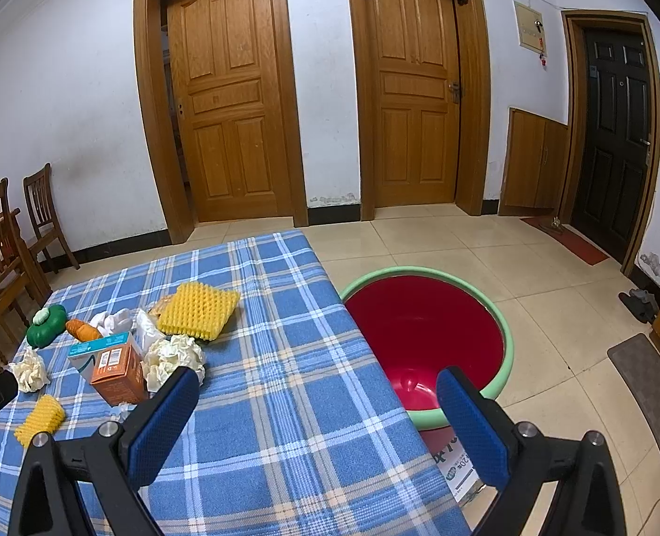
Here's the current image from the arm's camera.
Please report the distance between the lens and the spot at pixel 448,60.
About 1623 millimeters.

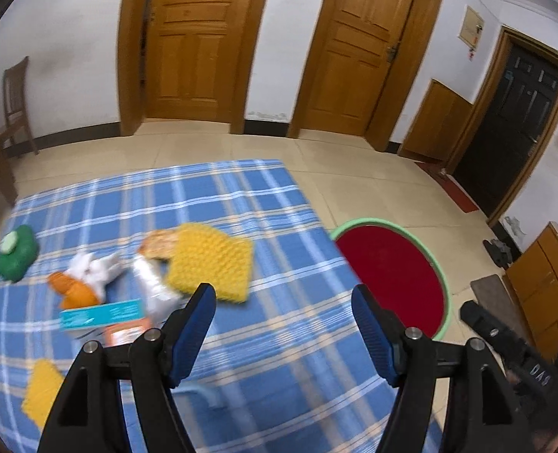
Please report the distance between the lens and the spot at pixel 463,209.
About 1690 millimeters.

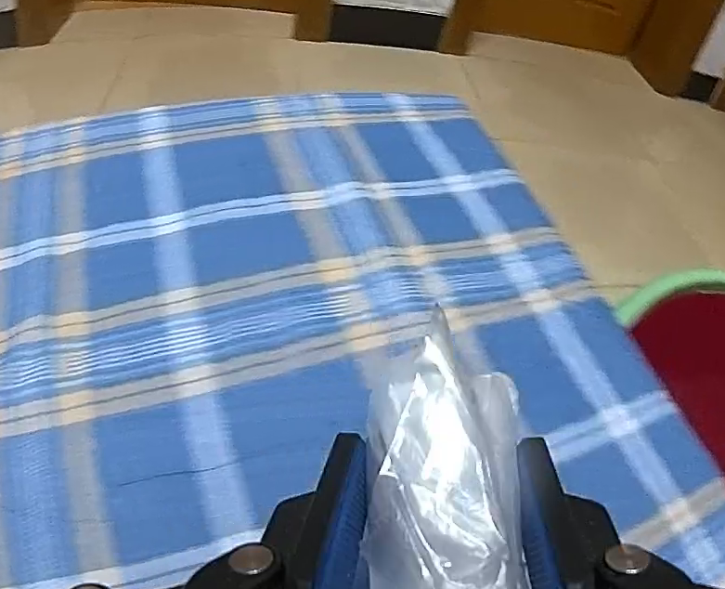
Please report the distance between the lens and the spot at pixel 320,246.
About 254 millimeters.

